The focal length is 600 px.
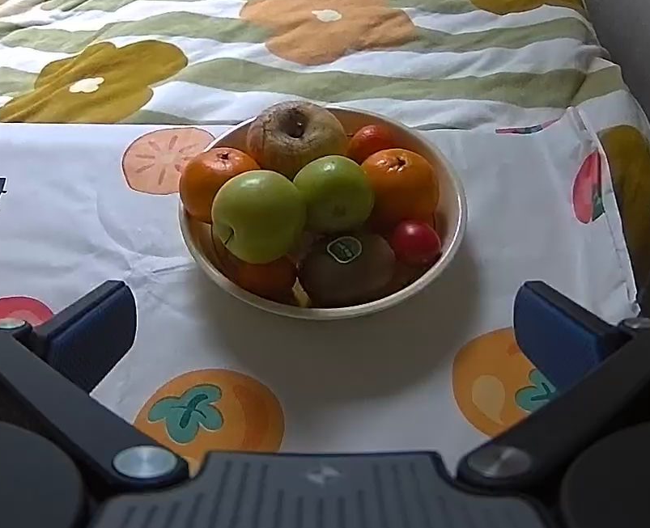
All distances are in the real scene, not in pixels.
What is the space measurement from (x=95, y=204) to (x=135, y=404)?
0.589ft

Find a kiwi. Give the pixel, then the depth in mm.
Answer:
(349, 267), 375 mm

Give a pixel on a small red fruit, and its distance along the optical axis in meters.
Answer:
[415, 242], 0.391 meters

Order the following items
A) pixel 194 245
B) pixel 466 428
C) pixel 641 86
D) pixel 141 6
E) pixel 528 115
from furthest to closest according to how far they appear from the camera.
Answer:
1. pixel 641 86
2. pixel 141 6
3. pixel 528 115
4. pixel 194 245
5. pixel 466 428

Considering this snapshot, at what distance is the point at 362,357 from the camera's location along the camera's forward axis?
383 millimetres

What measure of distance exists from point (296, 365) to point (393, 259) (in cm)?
9.2

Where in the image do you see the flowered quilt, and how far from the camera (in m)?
(183, 12), 0.962 m

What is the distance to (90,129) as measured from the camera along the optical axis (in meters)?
0.513

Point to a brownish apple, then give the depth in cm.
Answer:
[296,137], 41.5 cm

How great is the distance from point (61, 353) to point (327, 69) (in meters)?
0.834

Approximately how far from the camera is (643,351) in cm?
8.3

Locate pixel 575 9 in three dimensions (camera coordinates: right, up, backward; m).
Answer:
(0.463, 0.446, -0.961)

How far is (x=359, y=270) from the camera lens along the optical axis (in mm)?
377

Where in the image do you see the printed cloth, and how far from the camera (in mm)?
[53, 247], 428 mm

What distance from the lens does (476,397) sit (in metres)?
0.365

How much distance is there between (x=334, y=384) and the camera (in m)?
0.371

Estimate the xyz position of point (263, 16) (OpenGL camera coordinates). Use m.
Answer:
(-0.104, 0.412, -0.949)

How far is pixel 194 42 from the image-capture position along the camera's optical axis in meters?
0.898

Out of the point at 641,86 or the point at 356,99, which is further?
the point at 641,86

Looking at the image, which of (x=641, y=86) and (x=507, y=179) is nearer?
(x=507, y=179)

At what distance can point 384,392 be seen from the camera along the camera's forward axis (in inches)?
14.49

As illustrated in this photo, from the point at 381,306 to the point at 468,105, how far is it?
532mm
